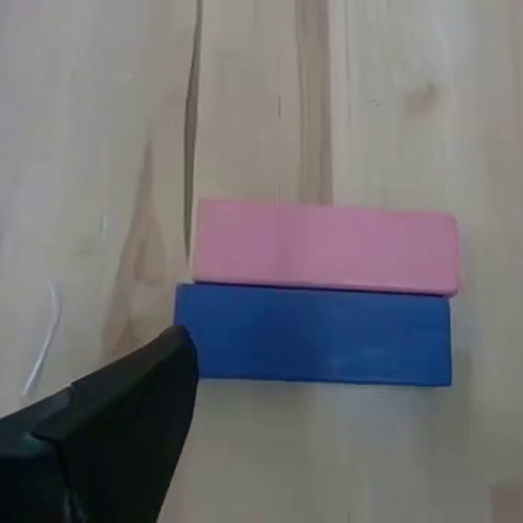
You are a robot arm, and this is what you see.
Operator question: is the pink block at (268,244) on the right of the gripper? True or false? false
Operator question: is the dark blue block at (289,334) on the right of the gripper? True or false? false
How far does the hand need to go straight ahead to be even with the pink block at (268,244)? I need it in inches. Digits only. 1.1
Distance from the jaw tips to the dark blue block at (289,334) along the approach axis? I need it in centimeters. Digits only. 1.4
